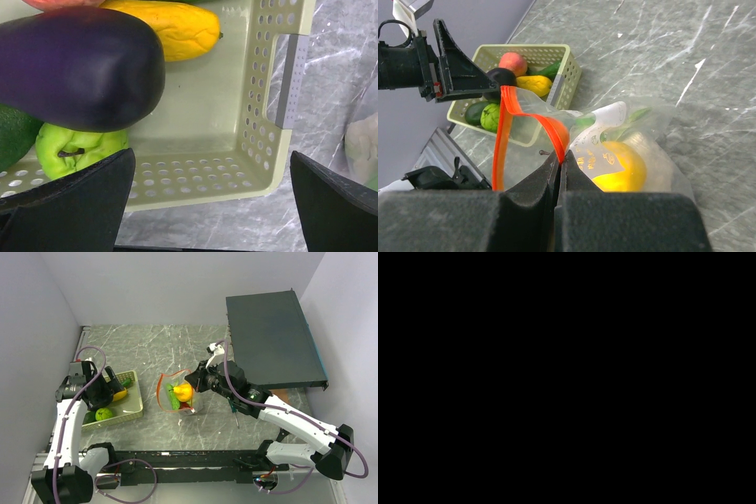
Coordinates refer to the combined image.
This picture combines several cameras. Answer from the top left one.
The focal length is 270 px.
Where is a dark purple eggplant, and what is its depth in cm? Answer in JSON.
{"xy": [65, 67], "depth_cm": 14.0}
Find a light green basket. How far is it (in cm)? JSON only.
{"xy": [256, 92], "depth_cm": 27.2}
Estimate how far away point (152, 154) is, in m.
0.28
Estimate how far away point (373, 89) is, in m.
0.37
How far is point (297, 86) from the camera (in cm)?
22.5
